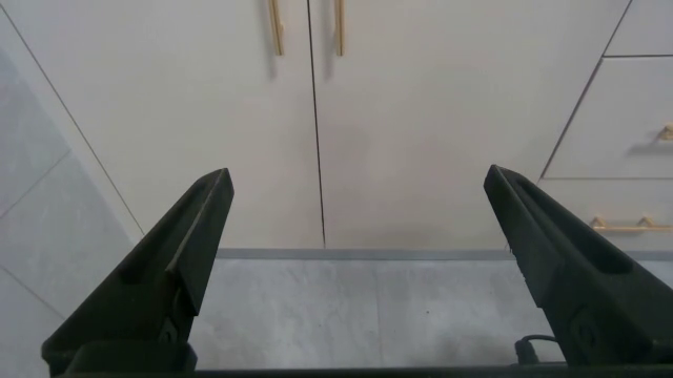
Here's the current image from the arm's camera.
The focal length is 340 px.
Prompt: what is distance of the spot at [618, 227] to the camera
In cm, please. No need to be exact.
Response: It's 70 cm away.

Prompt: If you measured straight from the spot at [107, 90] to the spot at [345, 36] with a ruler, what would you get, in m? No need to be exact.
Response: About 0.38 m.

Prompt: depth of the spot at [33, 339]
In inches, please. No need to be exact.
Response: Approximately 22 in.

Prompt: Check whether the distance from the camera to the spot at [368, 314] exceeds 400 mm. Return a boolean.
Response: True

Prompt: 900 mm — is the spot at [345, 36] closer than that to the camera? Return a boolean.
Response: True

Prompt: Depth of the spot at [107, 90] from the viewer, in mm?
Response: Roughly 520 mm from the viewpoint.

